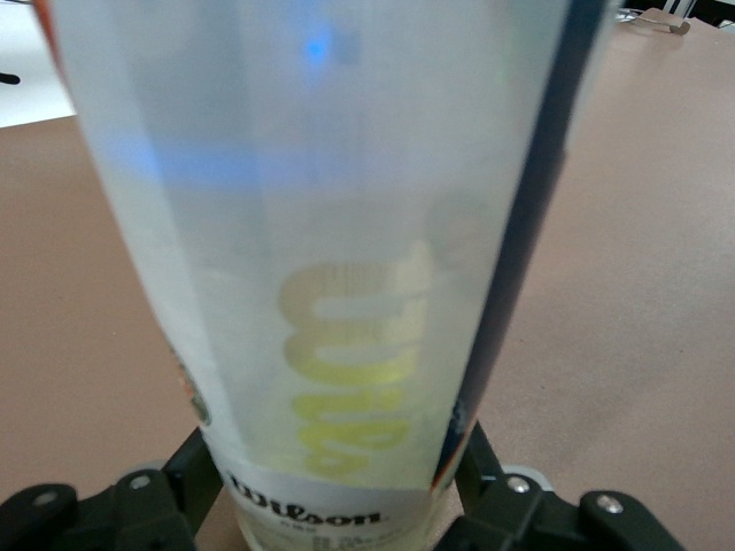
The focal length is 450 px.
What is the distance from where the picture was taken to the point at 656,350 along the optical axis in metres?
0.258

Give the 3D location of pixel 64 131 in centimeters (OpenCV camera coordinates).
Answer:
(-25.5, -12.4, 36.8)

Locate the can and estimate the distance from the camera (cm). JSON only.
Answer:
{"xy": [332, 277], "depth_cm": 6.5}

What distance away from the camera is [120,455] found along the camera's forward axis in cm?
18.3

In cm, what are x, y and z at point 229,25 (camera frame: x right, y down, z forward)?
(-1.5, -2.8, 4.8)

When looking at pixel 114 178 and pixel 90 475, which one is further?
pixel 90 475

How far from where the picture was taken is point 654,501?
19.3 centimetres

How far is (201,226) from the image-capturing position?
0.062m

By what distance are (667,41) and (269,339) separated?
106.5 centimetres

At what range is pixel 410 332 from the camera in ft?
0.239

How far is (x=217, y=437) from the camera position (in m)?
0.098

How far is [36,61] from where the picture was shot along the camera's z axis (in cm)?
46.9

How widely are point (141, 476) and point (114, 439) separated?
95 millimetres

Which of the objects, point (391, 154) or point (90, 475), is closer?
point (391, 154)

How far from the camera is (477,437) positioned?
13.7 centimetres

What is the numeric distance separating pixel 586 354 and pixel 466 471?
15.5 cm

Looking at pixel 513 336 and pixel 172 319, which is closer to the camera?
pixel 172 319

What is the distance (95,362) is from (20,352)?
0.037 m
